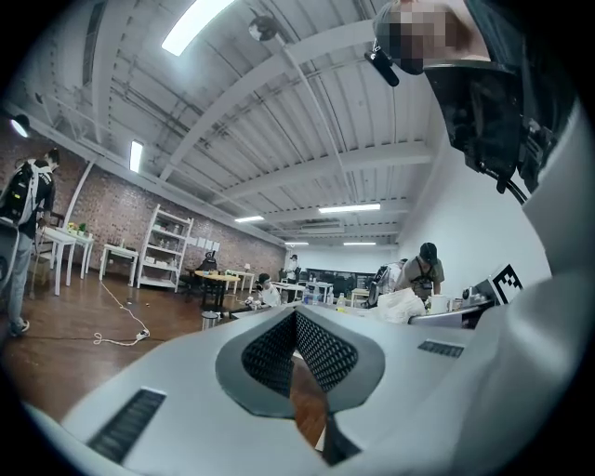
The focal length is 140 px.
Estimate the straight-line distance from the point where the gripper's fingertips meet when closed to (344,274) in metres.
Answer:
6.058

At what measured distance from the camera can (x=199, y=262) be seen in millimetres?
3946

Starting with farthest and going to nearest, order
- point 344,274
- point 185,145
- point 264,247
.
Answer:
point 264,247 → point 344,274 → point 185,145

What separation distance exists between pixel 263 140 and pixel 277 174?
75.0 centimetres

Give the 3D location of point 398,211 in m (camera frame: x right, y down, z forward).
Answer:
(2.524, -0.600, 3.000)

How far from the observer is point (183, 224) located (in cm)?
336.7

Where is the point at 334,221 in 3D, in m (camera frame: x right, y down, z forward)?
(1.315, -0.486, 4.763)

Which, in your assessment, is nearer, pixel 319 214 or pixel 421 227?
pixel 421 227

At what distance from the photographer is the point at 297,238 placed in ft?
19.657

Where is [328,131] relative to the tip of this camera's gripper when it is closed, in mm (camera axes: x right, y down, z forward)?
(357, -1236, 1244)

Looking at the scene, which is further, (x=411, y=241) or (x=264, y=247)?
(x=264, y=247)

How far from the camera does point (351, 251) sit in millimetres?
5552

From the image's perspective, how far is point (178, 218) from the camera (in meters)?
2.890

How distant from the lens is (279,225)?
5886 millimetres

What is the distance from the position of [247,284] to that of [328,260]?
143.18 inches

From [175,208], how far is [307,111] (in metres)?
4.215

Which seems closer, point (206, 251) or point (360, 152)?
point (360, 152)

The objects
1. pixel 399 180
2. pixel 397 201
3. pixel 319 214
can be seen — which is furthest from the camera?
pixel 319 214

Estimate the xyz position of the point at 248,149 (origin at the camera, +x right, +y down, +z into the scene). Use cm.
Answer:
(-84.9, -154.2, 219.3)

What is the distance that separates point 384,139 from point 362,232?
3741mm

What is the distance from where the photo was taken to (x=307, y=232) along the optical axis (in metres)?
5.497

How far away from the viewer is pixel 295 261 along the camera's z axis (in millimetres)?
4632

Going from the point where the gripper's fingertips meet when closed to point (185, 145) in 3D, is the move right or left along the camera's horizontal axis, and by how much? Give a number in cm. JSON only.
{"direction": "left", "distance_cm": 178.0}

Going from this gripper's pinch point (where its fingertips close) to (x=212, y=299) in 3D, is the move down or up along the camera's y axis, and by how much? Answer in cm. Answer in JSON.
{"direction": "down", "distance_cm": 163.5}

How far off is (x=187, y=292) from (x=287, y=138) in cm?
393.5

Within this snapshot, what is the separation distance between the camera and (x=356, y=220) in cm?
465.6

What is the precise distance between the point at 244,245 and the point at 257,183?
136.58 inches
